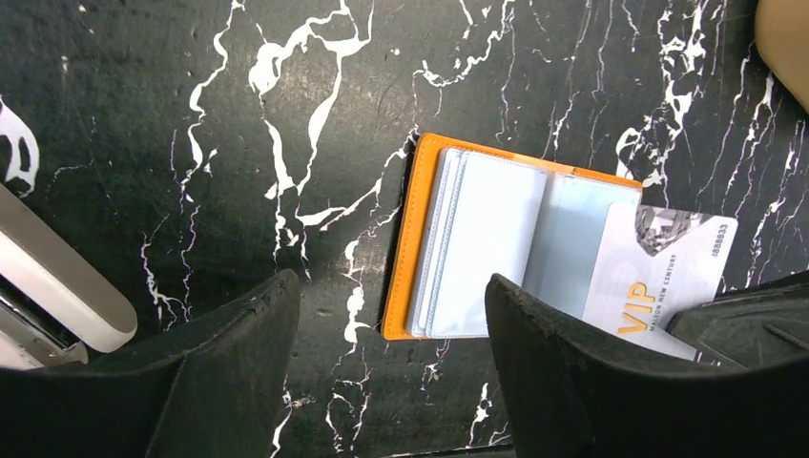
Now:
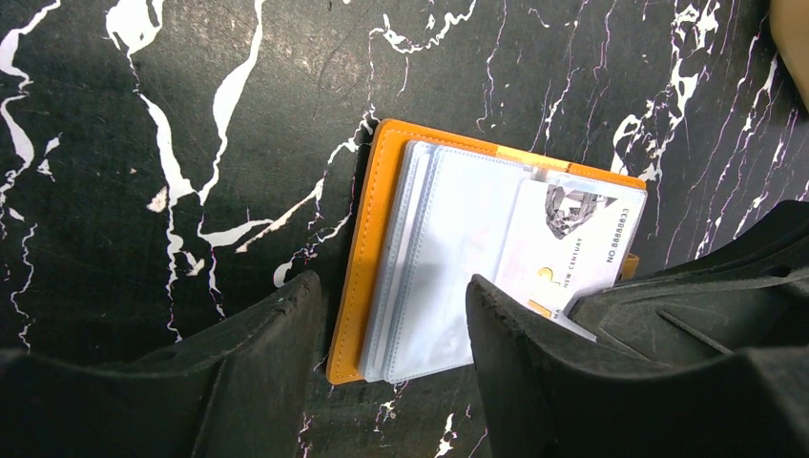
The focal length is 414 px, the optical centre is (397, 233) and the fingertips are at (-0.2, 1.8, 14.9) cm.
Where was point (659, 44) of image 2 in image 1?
[650, 70]
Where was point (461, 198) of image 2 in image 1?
[484, 192]
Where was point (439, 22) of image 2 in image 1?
[463, 63]
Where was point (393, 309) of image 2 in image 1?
[434, 279]
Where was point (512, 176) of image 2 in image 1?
[528, 177]
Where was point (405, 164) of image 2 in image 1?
[440, 166]
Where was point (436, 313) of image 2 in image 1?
[469, 287]
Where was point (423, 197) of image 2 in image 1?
[453, 194]
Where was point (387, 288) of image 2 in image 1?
[427, 265]
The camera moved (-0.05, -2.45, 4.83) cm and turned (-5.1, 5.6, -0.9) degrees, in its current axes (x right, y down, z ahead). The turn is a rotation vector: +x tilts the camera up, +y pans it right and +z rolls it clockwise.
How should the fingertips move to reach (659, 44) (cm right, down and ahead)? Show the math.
In image 1: (650, 70)
Lens distortion: small
With the camera's turn undone = (650, 70) rotated by (5.1, -5.6, 0.9) degrees = (608, 40)
Parallax in x = 608 - 659 = -51 px
Pixels from centre = 608 - 397 = 211 px
Depth = (focal length · move right - pixels from centre · move ahead) / parallax = (414 · (-0.05) - 211 · 4.83) / (-51) = (-20.7 - 1019.13) / (-51) = -1039.83 / (-51) = 20.4 cm
Right of the camera ≈ 13.2 cm
Down from the camera ≈ -9.5 cm
From the fingertips = (right, down, depth) - fingertips = (13.2, -9.5, 20.4) - (-0.2, 1.8, 14.9) = (13.4, -11.3, 5.5) cm
If I closed now, would that point be between the fingertips? no
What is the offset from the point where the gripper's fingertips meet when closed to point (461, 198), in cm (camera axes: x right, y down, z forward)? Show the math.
In image 1: (484, 192)
Lens distortion: small
With the camera's turn undone = (484, 192) rotated by (5.1, -5.6, 0.9) degrees = (444, 156)
Parallax in y = 156 - 198 = -42 px
Pixels from centre = 156 - 233 = -77 px
Depth = (focal length · move down - pixels from centre · move ahead) / parallax = (414 · (-2.45) - (-77) · 4.83) / (-42) = (-1014.3 - (-371.91)) / (-42) = -642.39 / (-42) = 15.3 cm
Right of the camera = (x - centre x) · depth / focal length = (461 - 397) · 15.3 / 414 = 2.4 cm
Down from the camera = (y - centre y) · depth / focal length = (198 - 233) · 15.3 / 414 = -1.3 cm
From the fingertips = (right, down, depth) - fingertips = (2.4, -1.3, 15.3) - (-0.2, 1.8, 14.9) = (2.6, -3.1, 0.4) cm
If I closed now, would that point be between the fingertips? no
